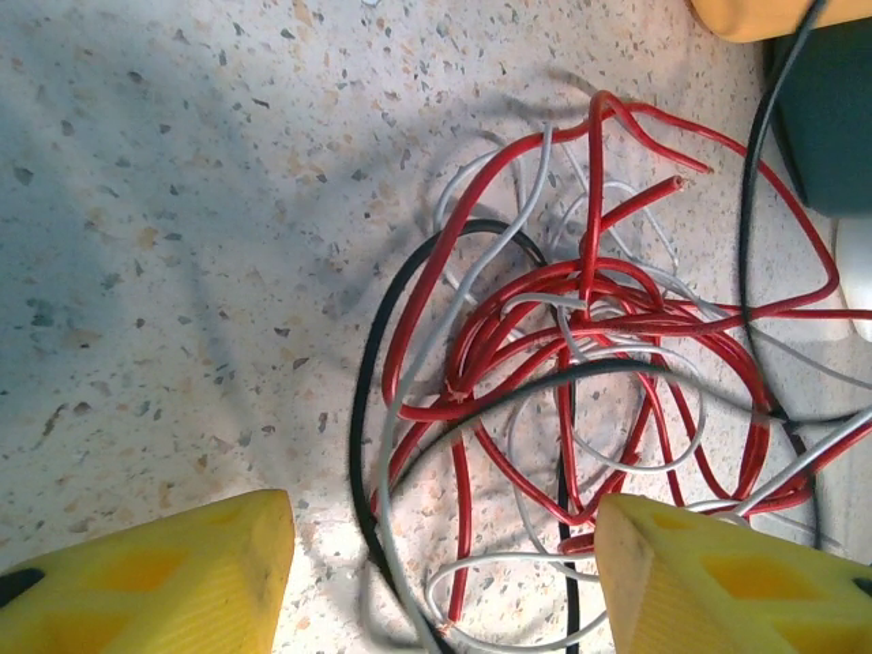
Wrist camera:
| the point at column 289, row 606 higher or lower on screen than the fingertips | lower |
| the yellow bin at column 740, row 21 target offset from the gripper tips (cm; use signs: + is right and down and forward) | [10.7, -8.5, 15.6] |
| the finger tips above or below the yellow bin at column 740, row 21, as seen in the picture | below |
